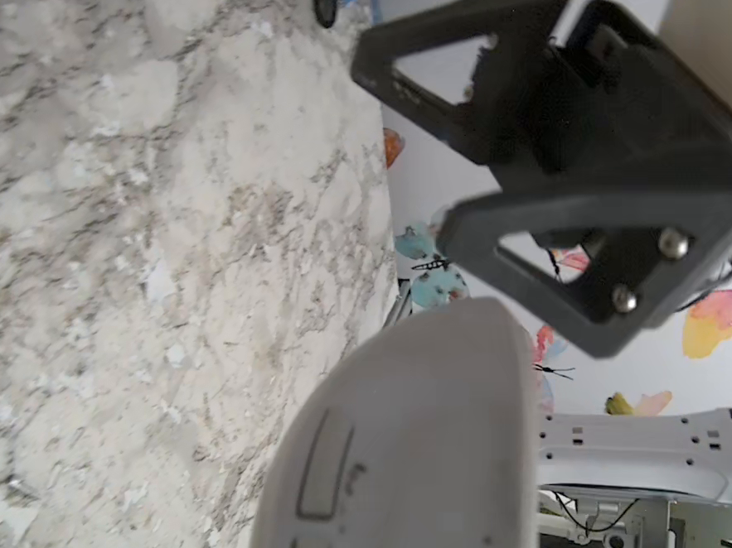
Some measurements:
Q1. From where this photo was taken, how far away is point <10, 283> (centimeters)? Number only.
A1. 19.7

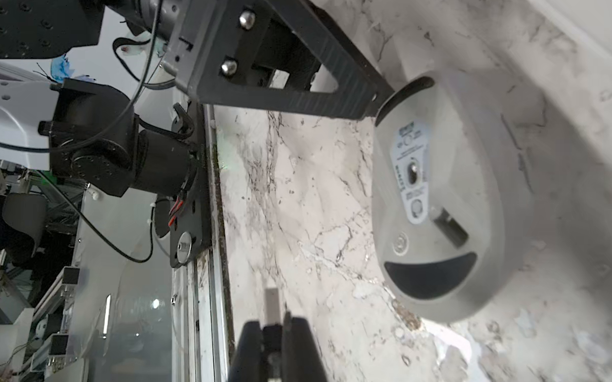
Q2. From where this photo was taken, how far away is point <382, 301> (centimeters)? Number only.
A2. 20.3

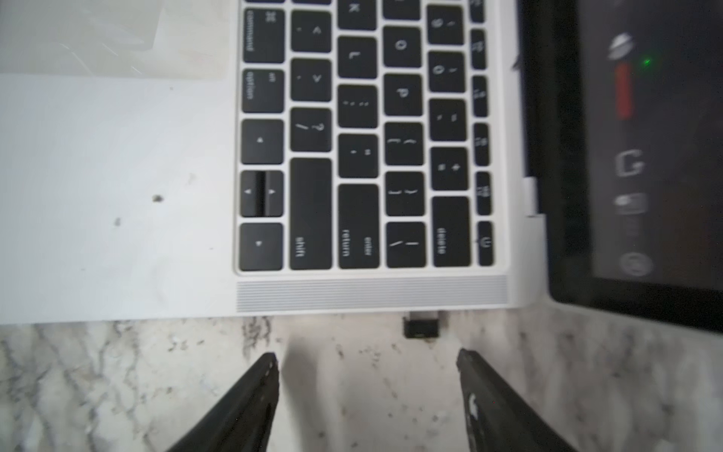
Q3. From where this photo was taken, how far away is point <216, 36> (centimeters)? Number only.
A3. 10.0

